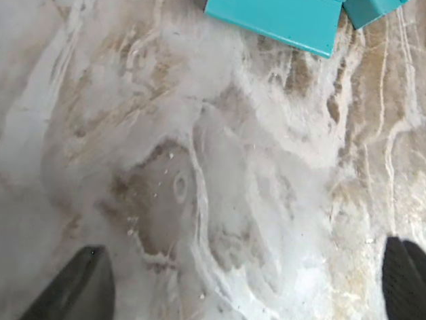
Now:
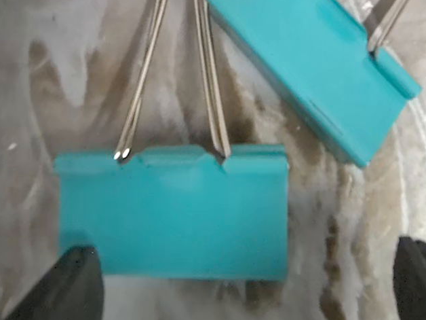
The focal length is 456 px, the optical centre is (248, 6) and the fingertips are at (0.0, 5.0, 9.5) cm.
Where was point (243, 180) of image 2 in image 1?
out of view
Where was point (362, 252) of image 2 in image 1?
[356, 82]
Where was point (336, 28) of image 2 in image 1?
out of view
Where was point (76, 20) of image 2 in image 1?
out of view
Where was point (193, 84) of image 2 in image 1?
out of view
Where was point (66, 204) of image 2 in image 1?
out of view
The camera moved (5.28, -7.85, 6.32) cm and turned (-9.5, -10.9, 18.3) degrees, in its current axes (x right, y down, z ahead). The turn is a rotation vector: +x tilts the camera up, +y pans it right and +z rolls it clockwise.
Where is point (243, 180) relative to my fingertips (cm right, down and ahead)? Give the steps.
In image 1: out of view, so can't triangulate
Estimated depth ≈ 9.8 cm
Right of the camera ≈ -0.1 cm
Down from the camera ≈ 3.5 cm
From the fingertips = (right, down, depth) - fingertips = (-0.1, 3.5, 9.8) - (0.0, 5.0, 9.5) = (-0.1, -1.5, 0.3) cm
Between the fingers? maybe
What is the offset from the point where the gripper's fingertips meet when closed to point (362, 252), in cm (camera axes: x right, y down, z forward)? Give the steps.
In image 1: (356, 82)
Lens distortion: small
Without the rotation = (356, 82) rotated by (9.5, 10.9, -18.3) degrees = (458, -45)
Parallax in y = -45 - 252 = -297 px
Pixels from centre = -45 - 6 = -51 px
Depth = (focal length × move down - pixels from centre × move ahead) / parallax = (456 × (-7.85) - (-51) × 6.32) / (-297) = (-3579.6 - (-322.32)) / (-297) = -3257.28 / (-297) = 11.0 cm
Right of the camera ≈ 2.8 cm
Down from the camera ≈ 5.5 cm
From the fingertips = (right, down, depth) - fingertips = (2.8, 5.5, 11.0) - (0.0, 5.0, 9.5) = (2.8, 0.5, 1.5) cm
Between the fingers? maybe
